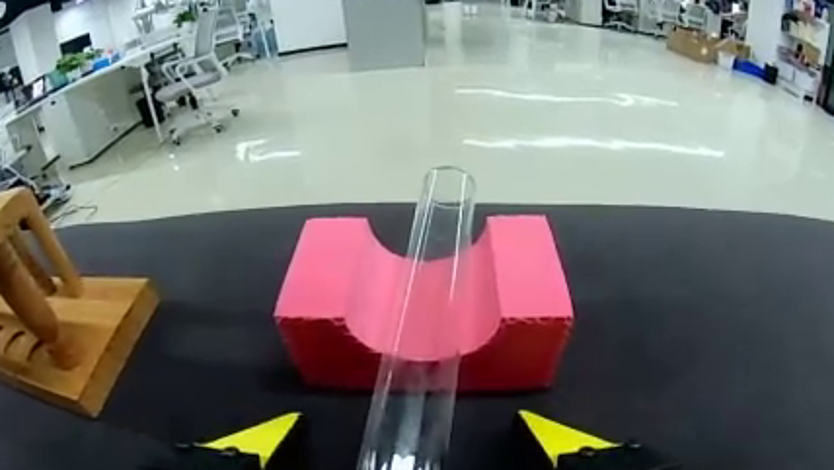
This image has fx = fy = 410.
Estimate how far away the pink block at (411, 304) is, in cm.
11.1
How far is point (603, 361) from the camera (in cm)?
13.2
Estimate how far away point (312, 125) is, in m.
2.47
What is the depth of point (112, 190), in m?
2.10
